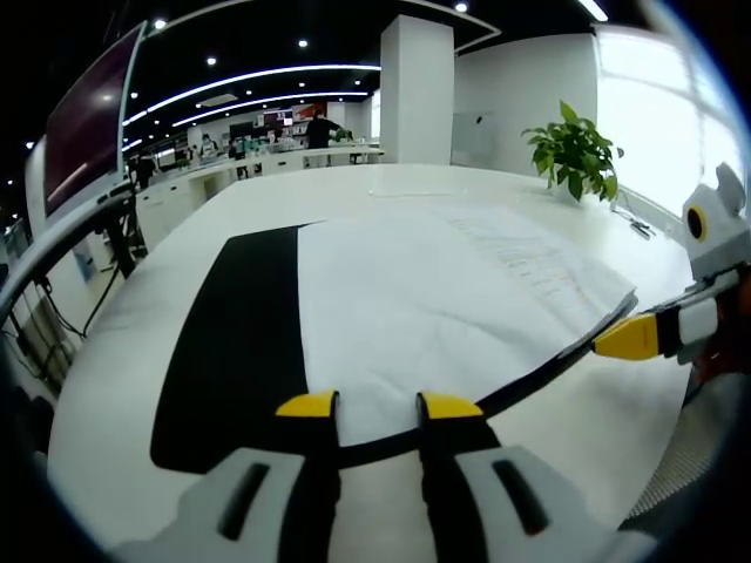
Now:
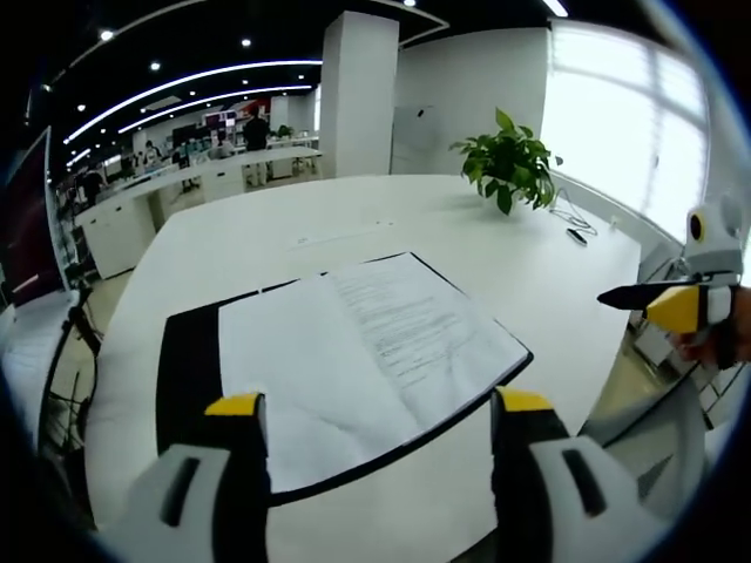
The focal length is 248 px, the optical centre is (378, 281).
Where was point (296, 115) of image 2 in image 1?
[352, 122]
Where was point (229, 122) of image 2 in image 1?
[287, 121]
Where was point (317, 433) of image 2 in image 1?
[449, 338]
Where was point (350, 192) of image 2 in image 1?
[425, 172]
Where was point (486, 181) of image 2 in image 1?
[557, 167]
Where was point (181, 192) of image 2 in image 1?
hidden
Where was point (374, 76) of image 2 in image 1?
[433, 81]
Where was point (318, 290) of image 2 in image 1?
[419, 218]
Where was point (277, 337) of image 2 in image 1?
[377, 247]
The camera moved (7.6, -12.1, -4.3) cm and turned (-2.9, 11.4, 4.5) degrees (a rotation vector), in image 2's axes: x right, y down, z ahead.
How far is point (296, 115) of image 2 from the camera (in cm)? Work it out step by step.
Same point in image 1: (352, 122)
Lens distortion: too large to triangulate
Depth by eye ~ 546.4 cm
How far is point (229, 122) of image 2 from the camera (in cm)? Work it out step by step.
Same point in image 1: (287, 121)
Lens distortion: too large to triangulate
Depth by eye ~ 332.7 cm
